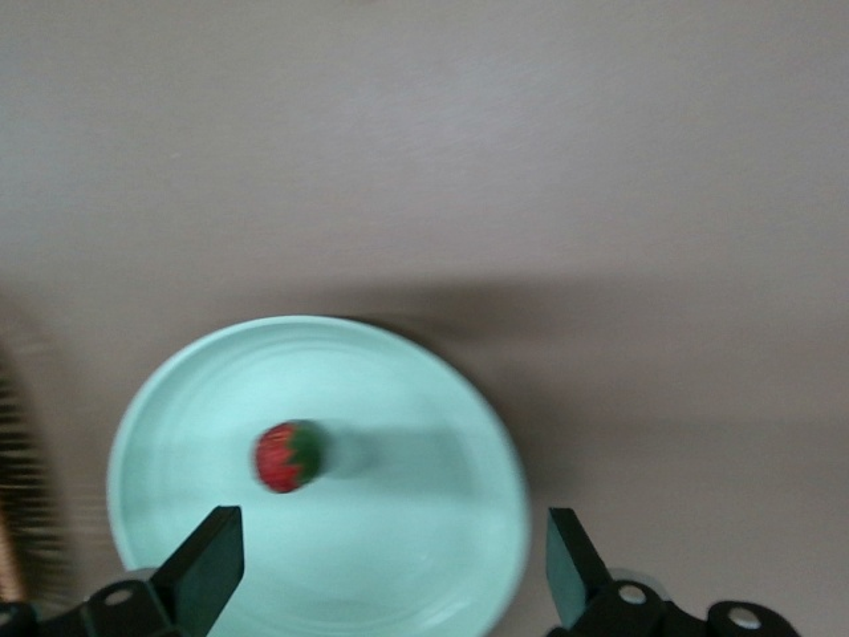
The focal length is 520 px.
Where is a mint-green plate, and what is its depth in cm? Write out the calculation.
Pixel: (405, 540)
Edge pixels: (109, 476), (522, 476)
Span in the image = 522 - 109 = 413 px
True span ≈ 19.3 cm
Distance from the camera = focal length * true span / span in the image = 520 * 19.3 / 413 = 24.3 cm
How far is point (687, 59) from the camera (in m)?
0.21
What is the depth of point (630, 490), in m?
0.26
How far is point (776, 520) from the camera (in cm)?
25.3
